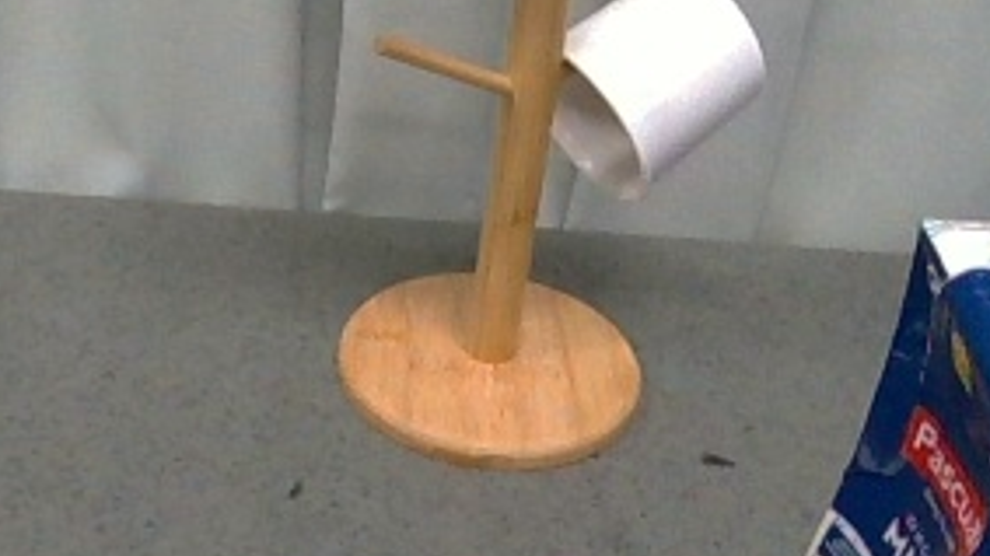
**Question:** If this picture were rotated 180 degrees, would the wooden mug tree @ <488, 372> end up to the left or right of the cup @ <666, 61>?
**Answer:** right

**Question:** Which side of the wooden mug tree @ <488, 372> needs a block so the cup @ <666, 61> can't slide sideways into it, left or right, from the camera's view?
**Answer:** right

